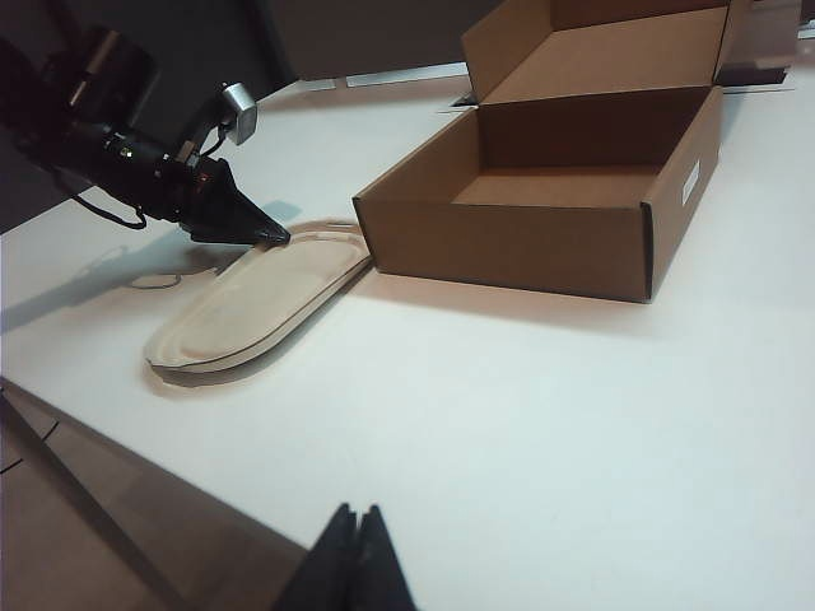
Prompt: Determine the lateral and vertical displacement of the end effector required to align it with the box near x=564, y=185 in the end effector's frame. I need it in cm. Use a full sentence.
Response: In the gripper's frame, pointing the fingers straight at the box near x=564, y=185 calls for a shift of 12.4 centimetres to the right and 8.4 centimetres down.

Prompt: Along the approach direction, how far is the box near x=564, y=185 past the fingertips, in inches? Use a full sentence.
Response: The axial distance from the jaws to the box near x=564, y=185 is 15.6 inches.

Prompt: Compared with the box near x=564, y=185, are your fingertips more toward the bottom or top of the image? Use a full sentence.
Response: The fingertips are closer to the bottom edge than the box near x=564, y=185.

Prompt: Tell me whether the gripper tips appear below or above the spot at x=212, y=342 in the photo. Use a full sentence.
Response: In the photo, the gripper tips are below the spot at x=212, y=342.

